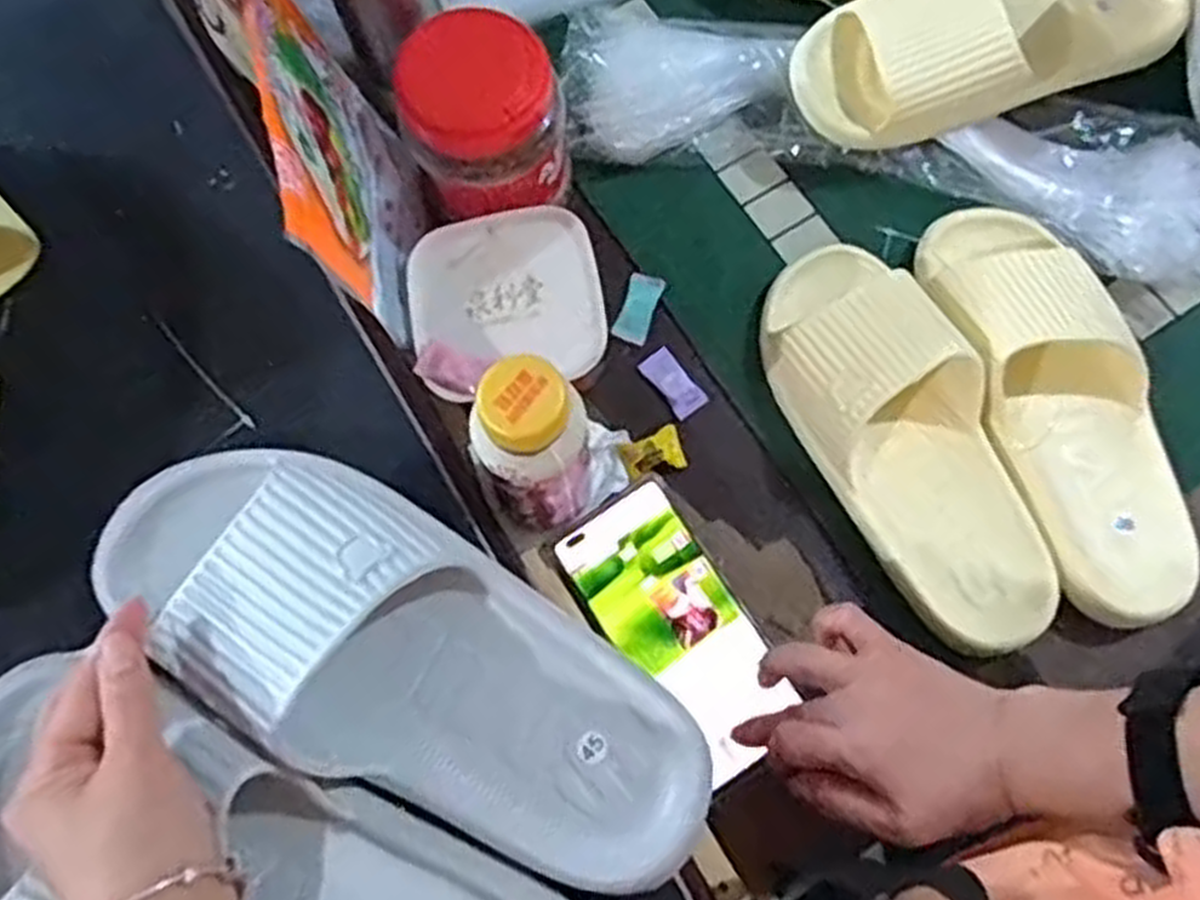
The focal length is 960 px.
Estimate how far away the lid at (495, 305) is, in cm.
56.0
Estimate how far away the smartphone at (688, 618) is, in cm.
54.0
